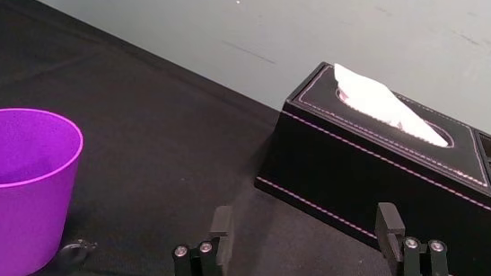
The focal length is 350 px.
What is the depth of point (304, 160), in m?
0.298
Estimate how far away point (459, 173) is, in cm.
26.9
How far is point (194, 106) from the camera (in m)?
0.410
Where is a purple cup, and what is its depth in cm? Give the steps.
Position in the image: (37, 145)
Endpoints: (37, 110), (37, 270)
Span in pixels = 270 - 110 = 160 px
Real span ≈ 9.3 cm
Distance = focal length · real span / span in pixels = 350 · 9.3 / 160 = 20.3 cm
